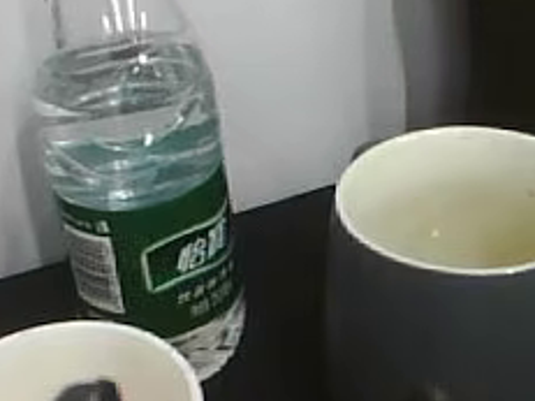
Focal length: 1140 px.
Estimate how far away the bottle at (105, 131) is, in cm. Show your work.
True span ≈ 5.4 cm
Edge pixels: (42, 141), (216, 114)
Span in the image = √((216 − 42)² + (141 − 114)²) = 176 px
Depth = focal length × true span ÷ span in the image = 1140 × 5.4 ÷ 176 = 35.0 cm
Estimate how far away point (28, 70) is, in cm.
42.3
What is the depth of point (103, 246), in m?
0.352
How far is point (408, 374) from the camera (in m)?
0.312
